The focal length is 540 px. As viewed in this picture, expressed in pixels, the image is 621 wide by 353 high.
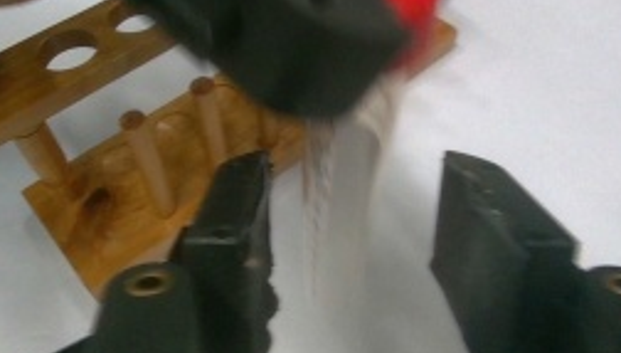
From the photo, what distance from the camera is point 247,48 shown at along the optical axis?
64mm

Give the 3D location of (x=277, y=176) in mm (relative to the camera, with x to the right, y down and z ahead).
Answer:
(-16, 0, 265)

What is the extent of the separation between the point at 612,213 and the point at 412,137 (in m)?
0.10

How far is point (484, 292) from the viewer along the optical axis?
7.9 cm

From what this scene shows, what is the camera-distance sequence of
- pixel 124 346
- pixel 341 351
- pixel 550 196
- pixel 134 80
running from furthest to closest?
pixel 134 80, pixel 550 196, pixel 341 351, pixel 124 346

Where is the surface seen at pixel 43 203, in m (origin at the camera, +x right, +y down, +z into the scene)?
(-0.121, 0.012, 0.241)

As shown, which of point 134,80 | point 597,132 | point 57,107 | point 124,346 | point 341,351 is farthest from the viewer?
point 134,80

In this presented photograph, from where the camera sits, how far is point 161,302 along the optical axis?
2.52 inches

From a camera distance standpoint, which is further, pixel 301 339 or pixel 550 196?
pixel 550 196

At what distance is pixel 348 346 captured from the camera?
21.6 cm

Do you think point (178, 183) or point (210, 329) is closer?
point (210, 329)

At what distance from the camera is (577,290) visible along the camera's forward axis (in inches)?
2.79

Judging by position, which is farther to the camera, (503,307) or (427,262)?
(427,262)

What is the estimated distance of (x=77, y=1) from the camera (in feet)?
1.16

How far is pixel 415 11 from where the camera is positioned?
2.76 inches

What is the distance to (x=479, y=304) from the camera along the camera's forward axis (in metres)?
0.08

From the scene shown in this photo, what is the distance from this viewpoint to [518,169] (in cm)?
26.8

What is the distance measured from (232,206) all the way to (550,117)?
254mm

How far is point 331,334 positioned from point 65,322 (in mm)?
112

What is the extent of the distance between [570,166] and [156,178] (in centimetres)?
19.9

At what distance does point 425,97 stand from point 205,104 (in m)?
0.14

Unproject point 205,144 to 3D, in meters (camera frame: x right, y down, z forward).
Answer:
(-0.045, -0.014, 0.228)

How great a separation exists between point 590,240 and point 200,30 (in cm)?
23.2
